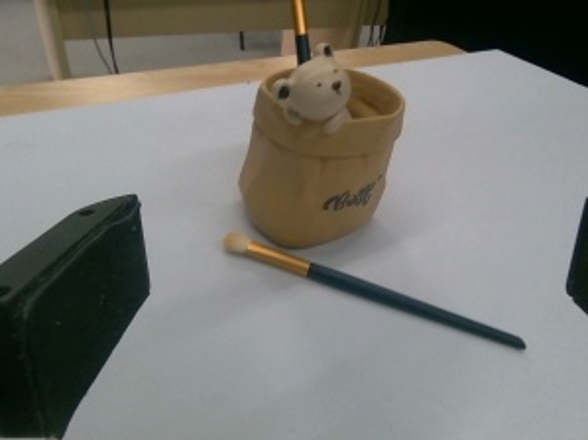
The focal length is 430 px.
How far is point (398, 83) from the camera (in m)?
0.455
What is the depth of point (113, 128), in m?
0.306
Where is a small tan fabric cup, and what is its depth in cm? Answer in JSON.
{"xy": [311, 181], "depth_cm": 20.7}
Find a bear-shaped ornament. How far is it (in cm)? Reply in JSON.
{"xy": [311, 93], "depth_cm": 17.6}
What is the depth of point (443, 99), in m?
0.436
